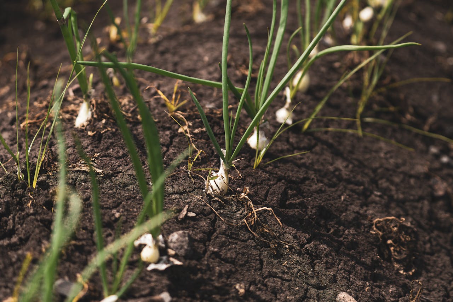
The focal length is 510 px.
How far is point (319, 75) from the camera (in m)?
0.547
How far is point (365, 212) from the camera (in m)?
0.446
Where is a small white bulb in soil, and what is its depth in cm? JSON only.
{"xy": [218, 180], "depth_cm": 39.6}
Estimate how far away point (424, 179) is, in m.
0.508
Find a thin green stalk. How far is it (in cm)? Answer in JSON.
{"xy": [148, 138], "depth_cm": 30.6}
